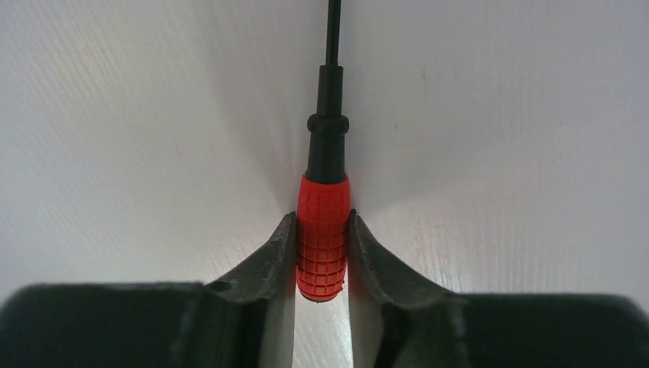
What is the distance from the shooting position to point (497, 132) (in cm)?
13.4

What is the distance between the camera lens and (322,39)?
122mm

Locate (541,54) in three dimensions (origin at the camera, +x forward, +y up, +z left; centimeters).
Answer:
(12.1, 4.8, -8.0)

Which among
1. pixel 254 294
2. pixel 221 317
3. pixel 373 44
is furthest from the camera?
pixel 373 44

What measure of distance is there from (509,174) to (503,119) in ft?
0.081

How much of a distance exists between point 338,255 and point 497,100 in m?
0.088

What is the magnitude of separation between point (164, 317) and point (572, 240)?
18.0 cm

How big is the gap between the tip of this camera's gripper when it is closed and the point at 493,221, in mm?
78

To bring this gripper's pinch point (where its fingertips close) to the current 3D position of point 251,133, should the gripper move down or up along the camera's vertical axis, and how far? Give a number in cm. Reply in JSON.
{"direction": "up", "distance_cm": 3.8}

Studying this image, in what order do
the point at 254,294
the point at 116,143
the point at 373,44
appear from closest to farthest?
the point at 254,294, the point at 373,44, the point at 116,143

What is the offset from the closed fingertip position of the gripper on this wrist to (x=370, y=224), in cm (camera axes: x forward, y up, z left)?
(0.4, -0.2, -2.1)

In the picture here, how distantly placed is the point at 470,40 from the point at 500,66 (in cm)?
1.6

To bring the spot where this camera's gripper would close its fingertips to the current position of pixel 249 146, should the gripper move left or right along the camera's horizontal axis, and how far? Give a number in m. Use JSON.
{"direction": "left", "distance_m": 0.032}

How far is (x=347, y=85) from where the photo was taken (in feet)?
0.422

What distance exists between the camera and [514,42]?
120mm

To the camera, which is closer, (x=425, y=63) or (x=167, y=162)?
(x=425, y=63)

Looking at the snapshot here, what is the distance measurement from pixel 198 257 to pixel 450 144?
13.1 cm

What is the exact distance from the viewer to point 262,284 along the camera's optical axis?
2.90 inches

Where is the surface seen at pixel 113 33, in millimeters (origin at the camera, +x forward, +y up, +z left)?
(124, 57, 81)

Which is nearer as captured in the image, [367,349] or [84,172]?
[367,349]

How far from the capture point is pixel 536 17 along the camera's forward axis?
11.7 cm

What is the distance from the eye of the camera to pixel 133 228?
160 millimetres

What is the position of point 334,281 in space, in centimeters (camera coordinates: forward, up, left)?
(13.8, -4.1, -0.3)

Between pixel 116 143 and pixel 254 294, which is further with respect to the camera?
pixel 116 143

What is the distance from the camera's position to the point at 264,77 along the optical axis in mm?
129

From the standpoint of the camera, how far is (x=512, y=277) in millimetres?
164

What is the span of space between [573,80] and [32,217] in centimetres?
24.7
